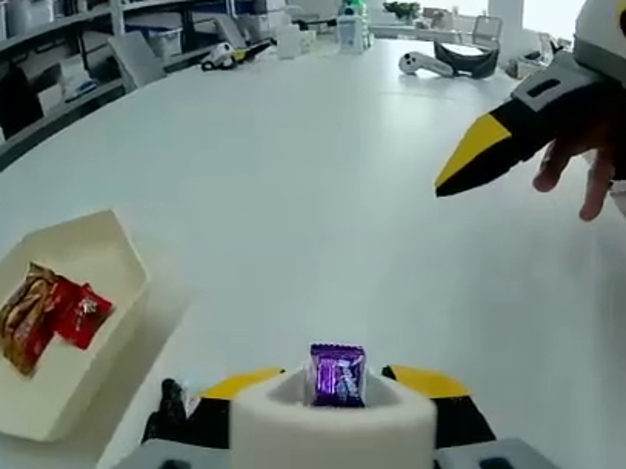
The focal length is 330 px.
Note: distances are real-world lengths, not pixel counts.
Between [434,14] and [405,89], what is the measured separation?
295.4 centimetres

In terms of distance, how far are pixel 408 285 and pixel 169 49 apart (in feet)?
9.58

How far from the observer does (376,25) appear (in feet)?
9.40

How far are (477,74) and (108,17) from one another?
8.448 feet

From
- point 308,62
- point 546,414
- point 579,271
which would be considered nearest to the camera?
point 546,414

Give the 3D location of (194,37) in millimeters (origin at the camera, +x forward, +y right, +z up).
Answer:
(2774, -1272, 2027)

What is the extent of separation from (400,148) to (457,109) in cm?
19.9

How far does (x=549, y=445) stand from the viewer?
0.327ft

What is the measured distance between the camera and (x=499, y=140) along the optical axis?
0.429ft

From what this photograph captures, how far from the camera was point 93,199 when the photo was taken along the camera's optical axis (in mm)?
324

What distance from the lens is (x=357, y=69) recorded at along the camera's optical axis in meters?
0.73

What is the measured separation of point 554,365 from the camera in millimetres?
133

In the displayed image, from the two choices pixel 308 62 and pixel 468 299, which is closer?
pixel 468 299

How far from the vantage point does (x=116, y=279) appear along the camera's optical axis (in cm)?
20.5

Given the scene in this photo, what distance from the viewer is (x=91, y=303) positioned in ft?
0.56

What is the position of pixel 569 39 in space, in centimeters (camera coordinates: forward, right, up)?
(320.5, 402.2, 309.8)

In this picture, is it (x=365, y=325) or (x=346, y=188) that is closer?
(x=365, y=325)
